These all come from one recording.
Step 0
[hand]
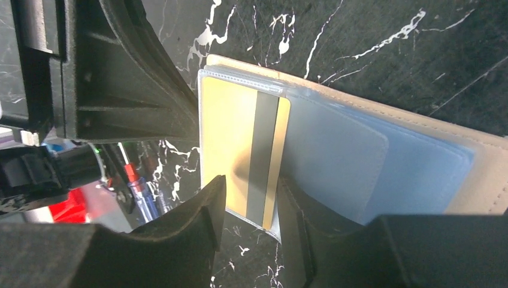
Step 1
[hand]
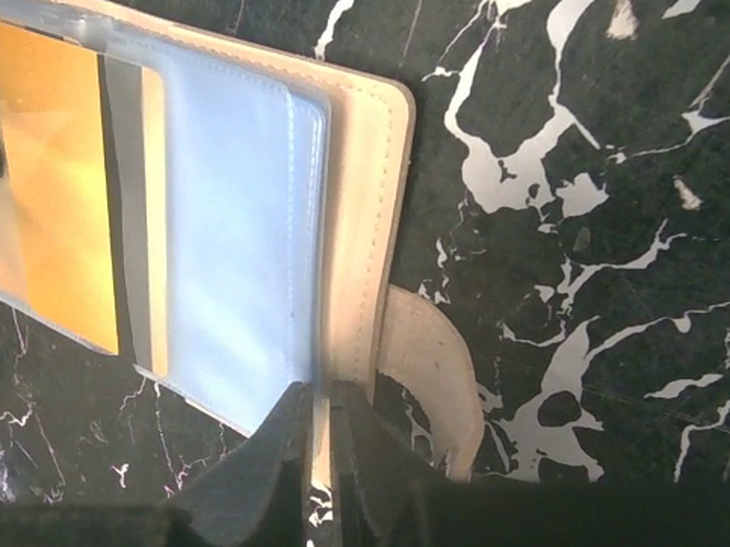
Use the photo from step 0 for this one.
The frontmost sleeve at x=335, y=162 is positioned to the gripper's right.
